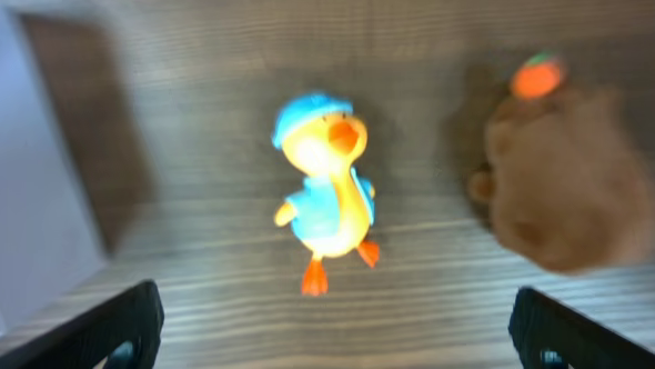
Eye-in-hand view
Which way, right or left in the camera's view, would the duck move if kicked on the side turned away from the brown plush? Right
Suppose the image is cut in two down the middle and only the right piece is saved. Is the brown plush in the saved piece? Yes
